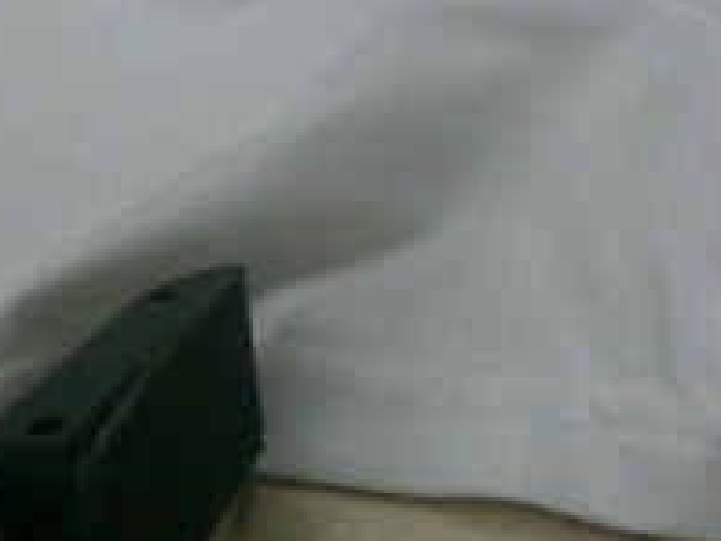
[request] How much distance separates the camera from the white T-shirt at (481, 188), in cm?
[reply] 10.7 cm
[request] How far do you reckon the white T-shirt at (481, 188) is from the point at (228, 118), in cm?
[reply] 4.5 cm
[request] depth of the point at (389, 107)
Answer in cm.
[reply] 10.2 cm
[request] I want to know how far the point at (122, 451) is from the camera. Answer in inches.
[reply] 2.7 in
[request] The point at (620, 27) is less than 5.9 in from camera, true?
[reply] yes
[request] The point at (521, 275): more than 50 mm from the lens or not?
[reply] yes
